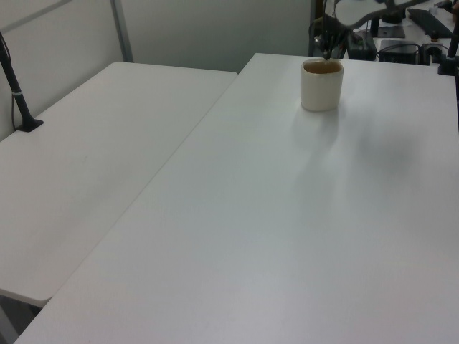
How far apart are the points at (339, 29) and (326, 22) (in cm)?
4.2
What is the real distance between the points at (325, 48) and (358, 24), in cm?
27.0
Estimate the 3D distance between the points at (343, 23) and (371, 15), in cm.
7.7
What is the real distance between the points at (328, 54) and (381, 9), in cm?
36.4
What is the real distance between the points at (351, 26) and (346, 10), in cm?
4.5
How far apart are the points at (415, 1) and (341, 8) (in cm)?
17.5
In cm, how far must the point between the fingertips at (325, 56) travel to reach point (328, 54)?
2.3
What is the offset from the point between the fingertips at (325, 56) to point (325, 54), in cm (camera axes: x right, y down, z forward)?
-0.8, -0.2, -2.6
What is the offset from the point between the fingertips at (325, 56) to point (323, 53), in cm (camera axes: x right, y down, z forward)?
-1.2, -0.5, -2.4
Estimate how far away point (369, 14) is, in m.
1.040
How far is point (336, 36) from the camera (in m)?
1.312
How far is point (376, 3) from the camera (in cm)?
101.1
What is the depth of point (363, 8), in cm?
103.6
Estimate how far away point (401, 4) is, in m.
0.980
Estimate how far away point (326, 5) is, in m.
1.208
